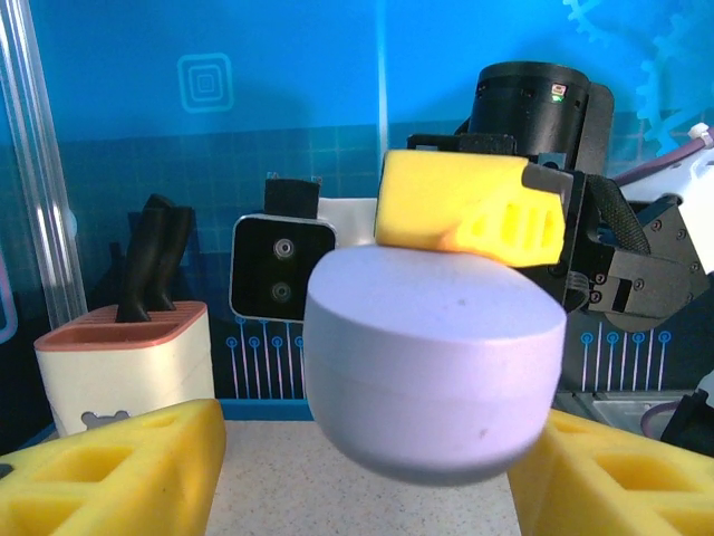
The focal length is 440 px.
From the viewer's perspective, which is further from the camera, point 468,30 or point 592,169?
point 468,30

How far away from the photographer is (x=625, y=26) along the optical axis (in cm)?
55.1

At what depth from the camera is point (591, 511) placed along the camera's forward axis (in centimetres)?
6.2

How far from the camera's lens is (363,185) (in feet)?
2.022

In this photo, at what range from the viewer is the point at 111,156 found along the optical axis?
63.3 cm

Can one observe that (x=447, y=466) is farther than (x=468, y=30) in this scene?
No

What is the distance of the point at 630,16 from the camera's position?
54.9 cm

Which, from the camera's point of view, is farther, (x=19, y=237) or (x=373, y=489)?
(x=19, y=237)

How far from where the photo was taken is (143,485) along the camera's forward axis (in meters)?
0.060

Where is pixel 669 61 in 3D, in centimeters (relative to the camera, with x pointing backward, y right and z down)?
(-55.7, 40.6, -26.6)

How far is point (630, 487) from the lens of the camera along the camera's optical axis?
0.070m

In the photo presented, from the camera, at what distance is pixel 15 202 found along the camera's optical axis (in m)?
0.603

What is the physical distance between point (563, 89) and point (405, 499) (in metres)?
0.418

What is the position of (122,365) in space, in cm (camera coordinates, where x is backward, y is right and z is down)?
(-38.2, -20.8, 8.7)

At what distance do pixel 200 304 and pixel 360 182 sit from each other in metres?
0.274

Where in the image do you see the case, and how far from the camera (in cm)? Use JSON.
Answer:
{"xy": [436, 369], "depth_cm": 5.1}

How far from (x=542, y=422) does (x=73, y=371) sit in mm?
432

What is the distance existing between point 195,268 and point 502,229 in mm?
627
